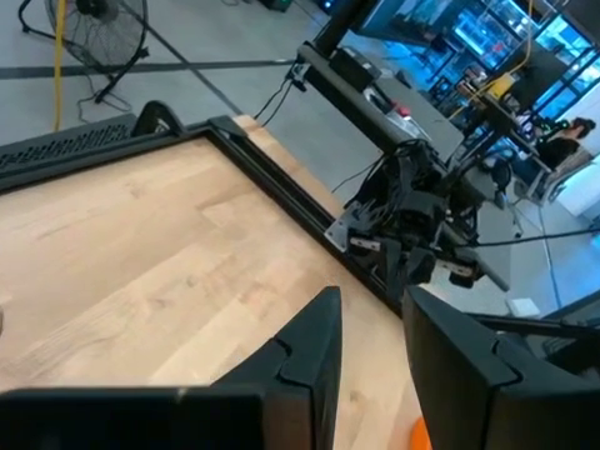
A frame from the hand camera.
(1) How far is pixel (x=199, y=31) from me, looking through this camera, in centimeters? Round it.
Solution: 328cm
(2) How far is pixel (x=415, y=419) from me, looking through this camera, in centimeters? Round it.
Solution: 58cm
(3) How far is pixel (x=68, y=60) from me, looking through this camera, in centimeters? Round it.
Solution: 213cm
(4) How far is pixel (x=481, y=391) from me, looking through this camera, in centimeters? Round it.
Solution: 6cm
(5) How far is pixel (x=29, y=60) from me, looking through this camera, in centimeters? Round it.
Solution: 200cm
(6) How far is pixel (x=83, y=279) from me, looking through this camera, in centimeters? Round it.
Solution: 45cm
